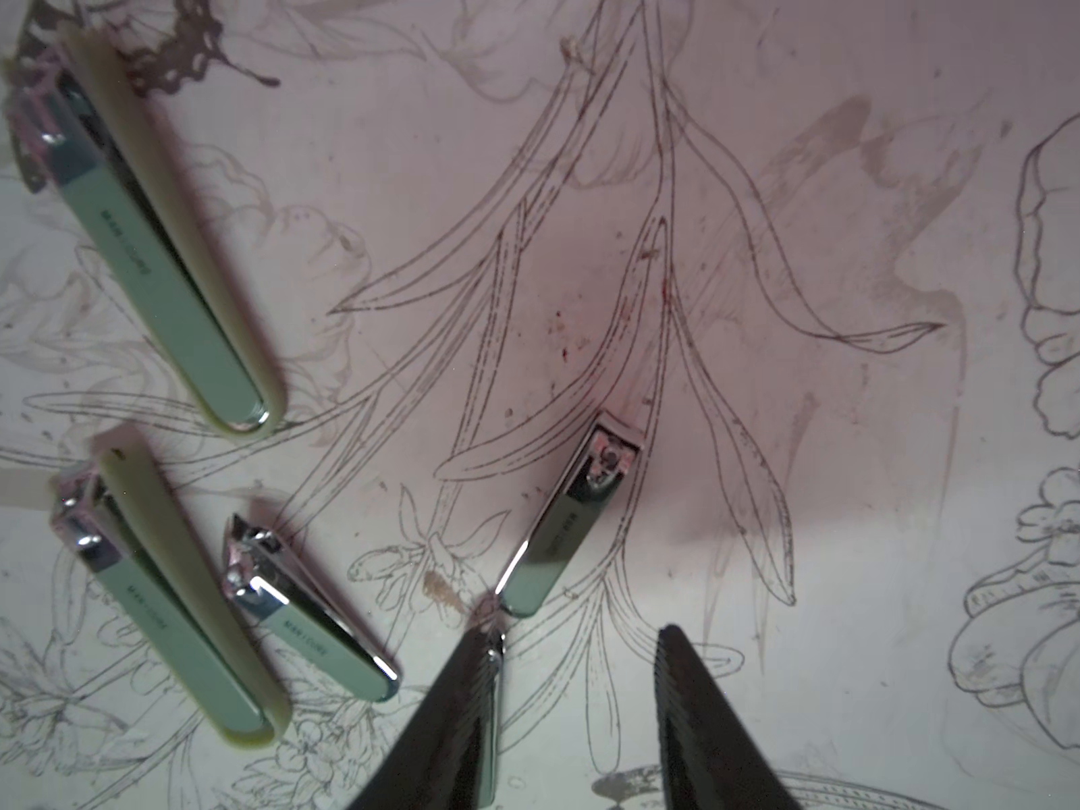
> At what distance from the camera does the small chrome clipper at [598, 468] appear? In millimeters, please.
111 millimeters
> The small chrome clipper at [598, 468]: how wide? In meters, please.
0.012 meters
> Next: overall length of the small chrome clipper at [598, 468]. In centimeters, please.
5.6 centimeters
